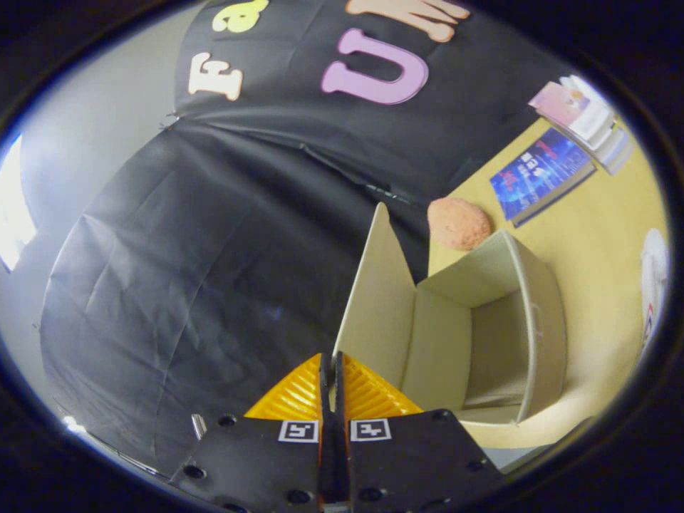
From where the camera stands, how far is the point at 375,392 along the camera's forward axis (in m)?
0.09

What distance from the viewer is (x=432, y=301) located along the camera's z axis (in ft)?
1.24

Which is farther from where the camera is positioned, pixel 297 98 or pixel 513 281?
pixel 297 98

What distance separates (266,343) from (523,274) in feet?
1.98

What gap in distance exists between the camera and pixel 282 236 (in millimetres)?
721

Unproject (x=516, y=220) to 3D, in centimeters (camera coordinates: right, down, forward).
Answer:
(36.6, -9.1, 38.7)

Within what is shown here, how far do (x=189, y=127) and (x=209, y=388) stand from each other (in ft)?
3.87

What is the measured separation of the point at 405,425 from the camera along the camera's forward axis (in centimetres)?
5.9

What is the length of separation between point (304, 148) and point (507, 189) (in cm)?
73.7

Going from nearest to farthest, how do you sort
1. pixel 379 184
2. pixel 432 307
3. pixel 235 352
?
pixel 432 307
pixel 235 352
pixel 379 184

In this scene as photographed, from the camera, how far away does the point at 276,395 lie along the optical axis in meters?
0.09

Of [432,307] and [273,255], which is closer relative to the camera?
[432,307]

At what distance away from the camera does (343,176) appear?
873mm

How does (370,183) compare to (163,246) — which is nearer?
(163,246)

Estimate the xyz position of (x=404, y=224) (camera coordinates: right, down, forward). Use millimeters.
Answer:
(262, -157, 951)

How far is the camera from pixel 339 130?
742 millimetres

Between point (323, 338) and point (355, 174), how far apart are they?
709 millimetres

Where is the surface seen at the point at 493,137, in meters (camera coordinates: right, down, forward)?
(0.529, -0.481, 0.582)

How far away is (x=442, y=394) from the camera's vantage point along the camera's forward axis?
0.29m

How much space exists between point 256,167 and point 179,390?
0.91 metres

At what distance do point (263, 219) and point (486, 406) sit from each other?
0.81 meters

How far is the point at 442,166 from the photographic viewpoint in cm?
76.3

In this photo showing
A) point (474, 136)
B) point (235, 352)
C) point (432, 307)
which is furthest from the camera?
point (474, 136)
